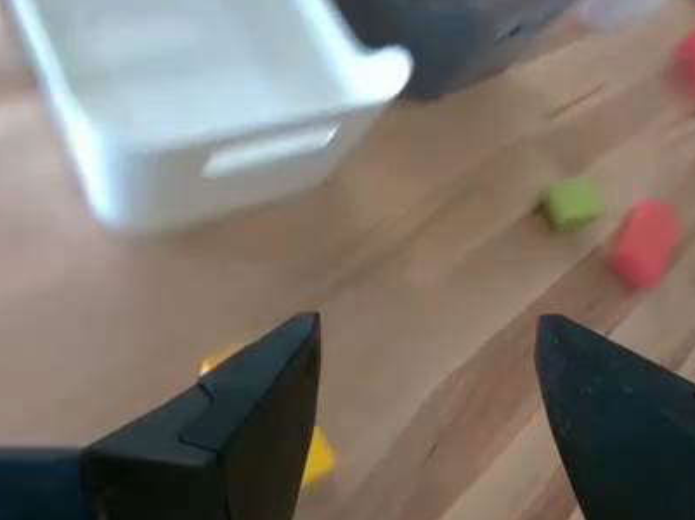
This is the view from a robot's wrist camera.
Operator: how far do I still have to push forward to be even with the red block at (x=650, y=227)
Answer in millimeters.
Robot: The forward distance from the fingertips along the gripper's pointing direction to the red block at (x=650, y=227) is 258 mm.
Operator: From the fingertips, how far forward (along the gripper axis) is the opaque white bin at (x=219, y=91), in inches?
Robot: In the gripper's forward direction, the gap from the tips to the opaque white bin at (x=219, y=91) measures 8.6 in.
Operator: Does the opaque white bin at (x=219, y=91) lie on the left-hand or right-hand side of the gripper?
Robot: To bring the tool in line with the opaque white bin at (x=219, y=91), nudge it left.
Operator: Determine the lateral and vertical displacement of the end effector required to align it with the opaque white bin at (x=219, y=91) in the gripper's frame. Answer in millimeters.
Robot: The sideways and vertical offset from the gripper's axis to the opaque white bin at (x=219, y=91) is 102 mm left and 30 mm up.
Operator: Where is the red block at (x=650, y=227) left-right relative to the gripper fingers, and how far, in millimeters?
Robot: To line the gripper up with the red block at (x=650, y=227), it needs to move 164 mm right.
